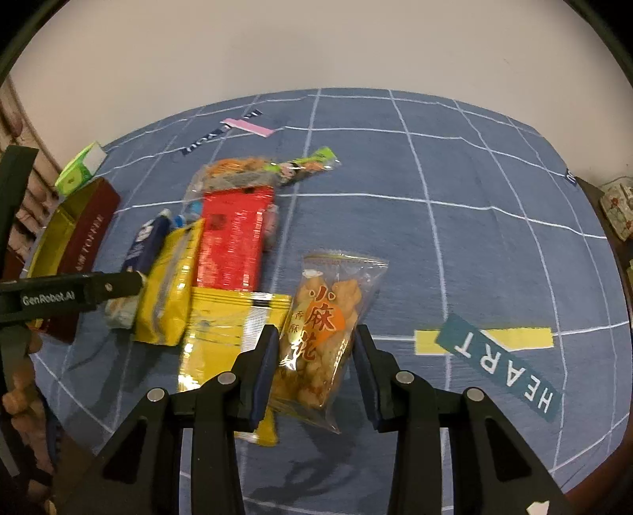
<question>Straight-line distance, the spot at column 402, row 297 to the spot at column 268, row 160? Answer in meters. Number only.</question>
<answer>0.204</answer>
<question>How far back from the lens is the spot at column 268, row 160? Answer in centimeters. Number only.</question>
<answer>25.4</answer>
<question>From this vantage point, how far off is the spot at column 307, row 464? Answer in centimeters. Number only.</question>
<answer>11.4</answer>
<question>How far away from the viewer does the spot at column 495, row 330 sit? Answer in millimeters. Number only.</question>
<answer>139</answer>
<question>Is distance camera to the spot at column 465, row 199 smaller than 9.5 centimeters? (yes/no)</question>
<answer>No.</answer>
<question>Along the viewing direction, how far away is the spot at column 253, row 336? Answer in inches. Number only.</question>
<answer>5.5</answer>
